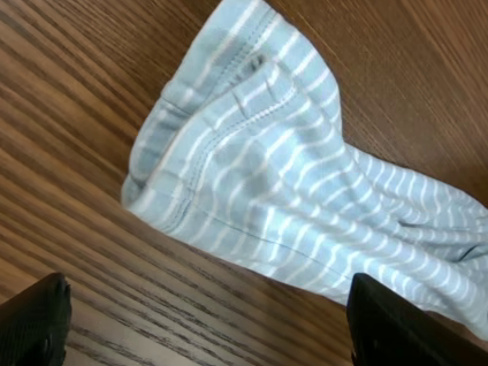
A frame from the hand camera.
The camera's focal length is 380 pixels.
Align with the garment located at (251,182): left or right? Right.
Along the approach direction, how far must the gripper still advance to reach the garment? ~66 millimeters.
